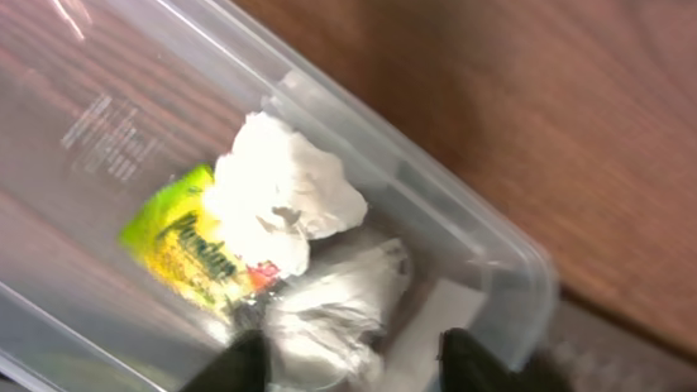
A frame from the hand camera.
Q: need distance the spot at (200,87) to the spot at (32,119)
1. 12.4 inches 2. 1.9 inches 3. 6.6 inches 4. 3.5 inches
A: 4
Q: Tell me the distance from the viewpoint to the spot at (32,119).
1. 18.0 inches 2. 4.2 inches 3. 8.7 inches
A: 3
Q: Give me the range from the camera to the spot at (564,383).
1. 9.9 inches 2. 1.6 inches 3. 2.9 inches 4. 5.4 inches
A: 1
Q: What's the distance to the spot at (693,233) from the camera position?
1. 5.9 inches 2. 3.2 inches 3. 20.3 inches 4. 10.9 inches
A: 4
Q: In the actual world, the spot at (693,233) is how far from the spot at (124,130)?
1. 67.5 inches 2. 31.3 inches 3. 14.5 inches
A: 3
